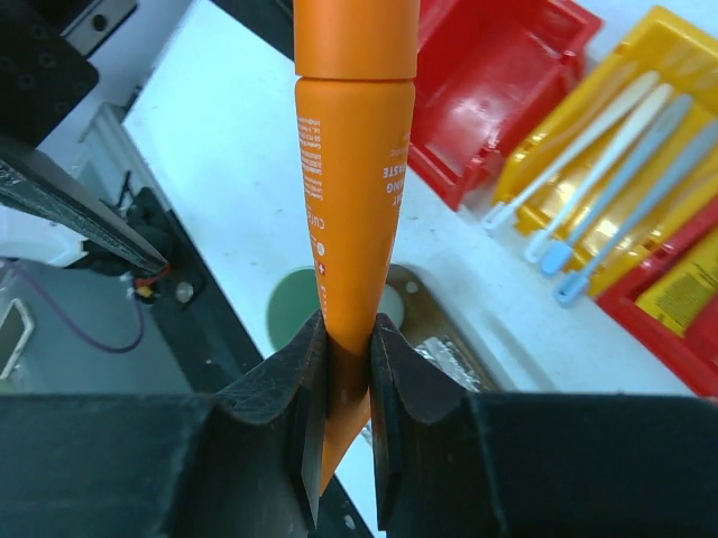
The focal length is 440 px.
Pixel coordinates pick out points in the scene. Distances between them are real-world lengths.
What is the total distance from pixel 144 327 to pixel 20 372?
40.7cm

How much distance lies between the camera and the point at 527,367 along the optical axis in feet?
1.366

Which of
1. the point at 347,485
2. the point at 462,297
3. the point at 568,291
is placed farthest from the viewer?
the point at 347,485

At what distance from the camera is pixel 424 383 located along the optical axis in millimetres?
85

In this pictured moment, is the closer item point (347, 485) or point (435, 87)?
point (435, 87)

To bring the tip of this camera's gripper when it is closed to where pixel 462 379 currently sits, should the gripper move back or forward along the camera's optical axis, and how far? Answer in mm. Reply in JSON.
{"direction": "forward", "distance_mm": 208}

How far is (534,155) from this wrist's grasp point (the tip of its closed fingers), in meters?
0.274

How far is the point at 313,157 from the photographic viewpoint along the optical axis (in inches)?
4.01

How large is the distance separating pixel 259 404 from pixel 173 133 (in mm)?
683

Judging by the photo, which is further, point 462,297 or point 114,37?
point 114,37

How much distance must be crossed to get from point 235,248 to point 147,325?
0.710 feet

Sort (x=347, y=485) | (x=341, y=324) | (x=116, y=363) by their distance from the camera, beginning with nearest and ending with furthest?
(x=341, y=324)
(x=347, y=485)
(x=116, y=363)

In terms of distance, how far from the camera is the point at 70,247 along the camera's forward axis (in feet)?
1.673

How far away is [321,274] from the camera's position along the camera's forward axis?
0.118m

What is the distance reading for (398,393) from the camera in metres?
0.078

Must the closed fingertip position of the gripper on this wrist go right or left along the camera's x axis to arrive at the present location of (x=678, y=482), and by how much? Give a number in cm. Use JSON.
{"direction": "right", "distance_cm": 2.5}

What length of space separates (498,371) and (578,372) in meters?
0.070

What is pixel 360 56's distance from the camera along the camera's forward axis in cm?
8.9

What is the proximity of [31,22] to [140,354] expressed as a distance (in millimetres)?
635

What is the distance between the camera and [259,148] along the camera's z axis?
22.79 inches

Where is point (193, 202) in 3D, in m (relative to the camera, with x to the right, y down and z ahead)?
(-0.237, -0.095, 0.639)

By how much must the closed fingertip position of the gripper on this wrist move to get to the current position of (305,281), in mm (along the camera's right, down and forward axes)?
(-40, -6, 227)

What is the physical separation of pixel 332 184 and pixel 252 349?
1.675 ft

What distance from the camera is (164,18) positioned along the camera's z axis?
690 mm

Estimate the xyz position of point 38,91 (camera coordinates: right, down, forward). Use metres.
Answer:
(-0.111, -0.062, 0.153)

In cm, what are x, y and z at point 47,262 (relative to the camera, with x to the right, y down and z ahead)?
(-36.4, -0.5, 51.5)

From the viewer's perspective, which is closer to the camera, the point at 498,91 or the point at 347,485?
the point at 498,91
